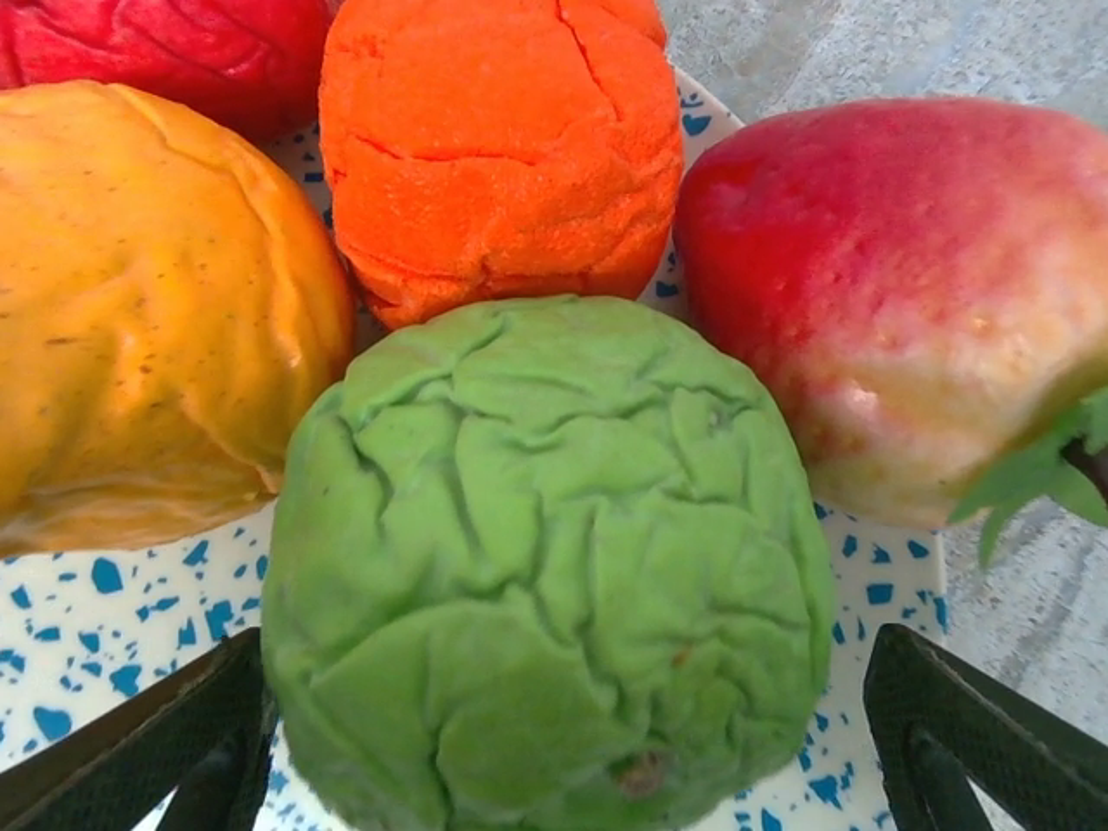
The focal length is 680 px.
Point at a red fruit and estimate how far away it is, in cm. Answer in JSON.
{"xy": [897, 258], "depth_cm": 7.9}
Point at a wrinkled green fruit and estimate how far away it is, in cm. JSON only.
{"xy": [547, 605], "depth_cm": 6.1}
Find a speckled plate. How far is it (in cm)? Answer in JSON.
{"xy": [97, 624], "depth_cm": 12.2}
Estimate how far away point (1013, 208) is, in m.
0.075
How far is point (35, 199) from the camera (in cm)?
7.2
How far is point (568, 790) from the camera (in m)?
0.064
